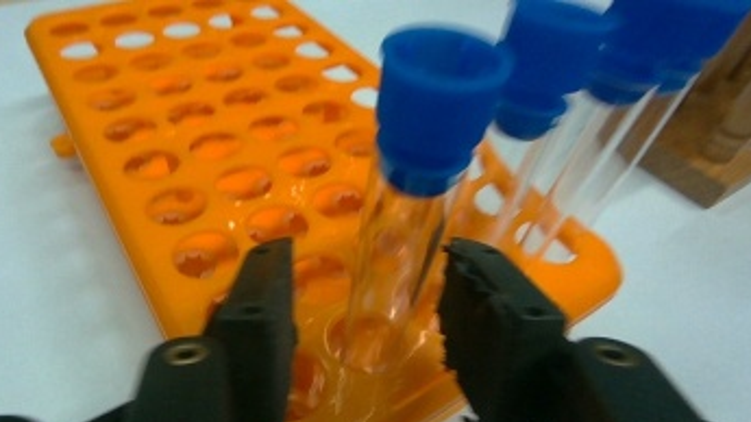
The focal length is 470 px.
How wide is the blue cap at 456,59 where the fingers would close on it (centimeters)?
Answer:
Approx. 1.4 cm
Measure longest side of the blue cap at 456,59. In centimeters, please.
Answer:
Approx. 2.2 cm
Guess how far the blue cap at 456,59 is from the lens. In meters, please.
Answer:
Approx. 0.063 m
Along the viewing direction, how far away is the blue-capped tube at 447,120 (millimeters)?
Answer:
Approx. 58 mm
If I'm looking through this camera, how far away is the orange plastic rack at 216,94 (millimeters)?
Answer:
Approx. 186 mm
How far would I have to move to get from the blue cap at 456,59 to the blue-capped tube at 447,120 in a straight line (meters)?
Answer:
Approx. 0.011 m
